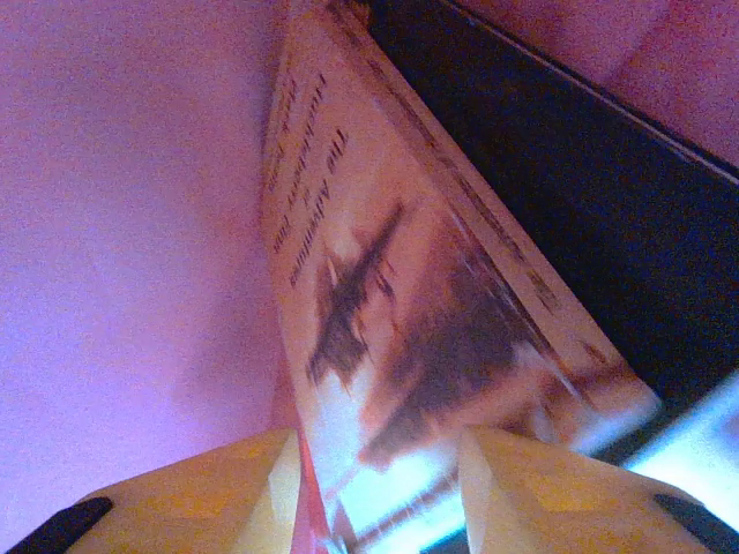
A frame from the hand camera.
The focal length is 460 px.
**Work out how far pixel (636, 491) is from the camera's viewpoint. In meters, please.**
Around 0.063 metres.

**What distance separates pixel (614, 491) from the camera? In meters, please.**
Approximately 0.064 metres.

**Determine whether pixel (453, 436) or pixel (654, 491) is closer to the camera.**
Pixel (654, 491) sits closer.

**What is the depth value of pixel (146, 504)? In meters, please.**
It's about 0.063 metres away.

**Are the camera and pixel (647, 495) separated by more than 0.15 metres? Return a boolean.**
false

